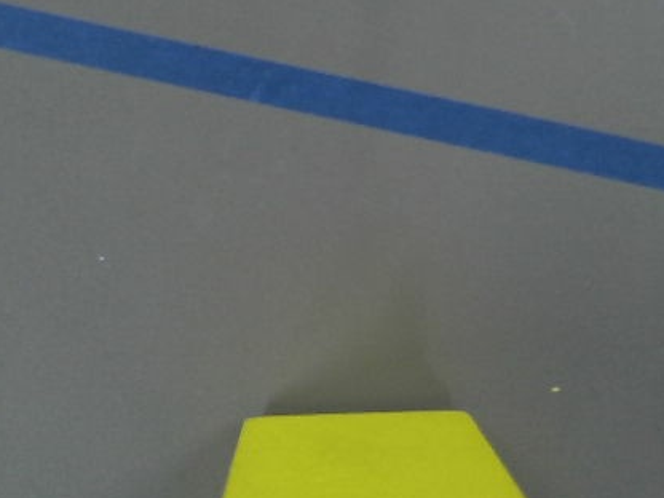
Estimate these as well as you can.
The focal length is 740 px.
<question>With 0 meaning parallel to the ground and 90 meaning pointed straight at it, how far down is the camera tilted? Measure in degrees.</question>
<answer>84</answer>
